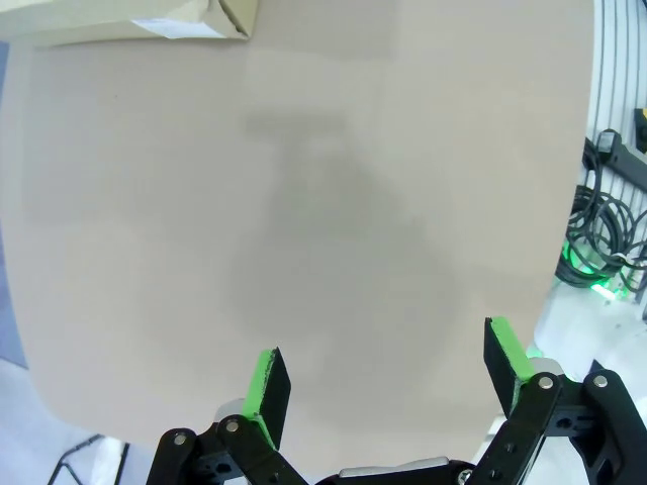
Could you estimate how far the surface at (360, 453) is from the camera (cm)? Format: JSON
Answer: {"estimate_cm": 38.3}
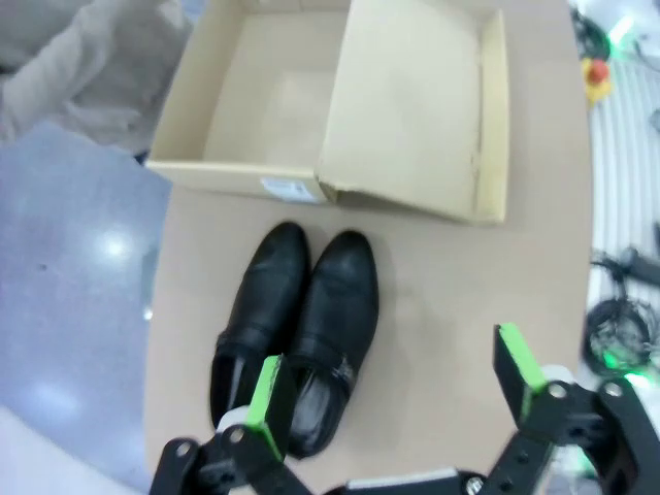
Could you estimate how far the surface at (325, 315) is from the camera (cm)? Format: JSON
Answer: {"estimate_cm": 40.9}
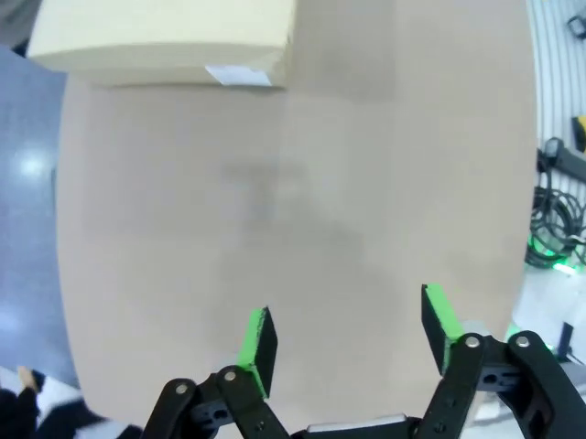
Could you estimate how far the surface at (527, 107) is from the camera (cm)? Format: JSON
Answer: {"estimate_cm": 31.8}
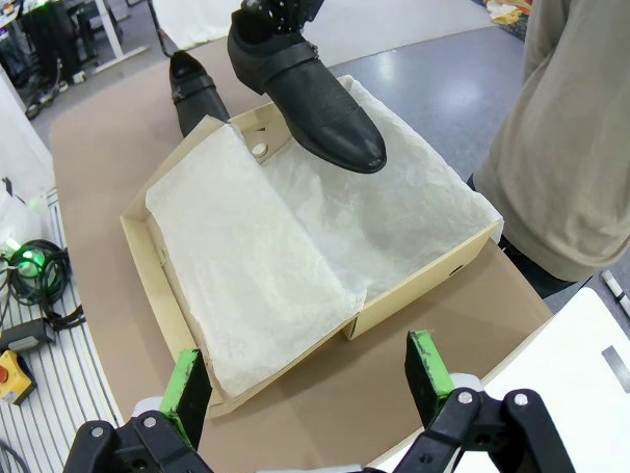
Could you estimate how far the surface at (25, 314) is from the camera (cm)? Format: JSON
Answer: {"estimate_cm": 65.1}
